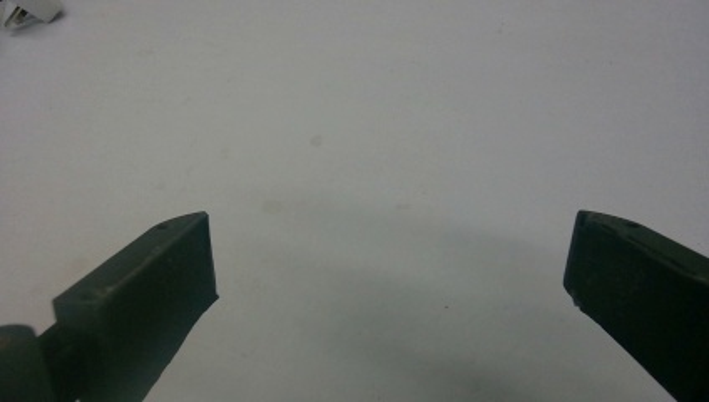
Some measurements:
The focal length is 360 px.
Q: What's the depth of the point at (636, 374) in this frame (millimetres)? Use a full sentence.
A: The range from the camera to the point at (636, 374) is 113 millimetres.
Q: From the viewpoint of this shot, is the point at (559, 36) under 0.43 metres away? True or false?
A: true
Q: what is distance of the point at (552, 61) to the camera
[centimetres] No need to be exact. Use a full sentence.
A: The camera is separated from the point at (552, 61) by 20 centimetres.
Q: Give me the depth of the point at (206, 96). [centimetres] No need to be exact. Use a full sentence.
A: The camera is separated from the point at (206, 96) by 22 centimetres.
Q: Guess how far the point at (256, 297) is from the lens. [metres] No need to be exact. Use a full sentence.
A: The range from the camera to the point at (256, 297) is 0.14 metres.
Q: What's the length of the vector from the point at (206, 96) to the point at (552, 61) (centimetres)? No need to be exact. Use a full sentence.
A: The distance separating the point at (206, 96) and the point at (552, 61) is roughly 20 centimetres.
